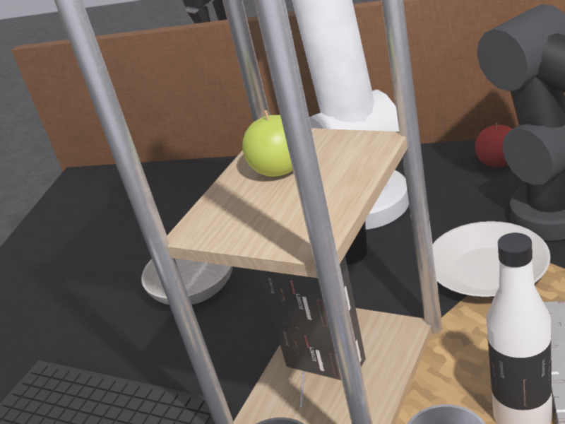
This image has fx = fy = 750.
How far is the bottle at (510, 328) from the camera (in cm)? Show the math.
True size ≈ 5.8 cm
Edge pixels: (487, 329), (550, 327)
Size in the image = √((550 - 487)² + (329 - 327)²) = 63 px
Distance = focal length × true size / size in the image = 750 × 5.8 / 63 = 69.0 cm
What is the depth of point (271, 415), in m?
0.86
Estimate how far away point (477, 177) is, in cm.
119.7
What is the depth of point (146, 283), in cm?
109.0
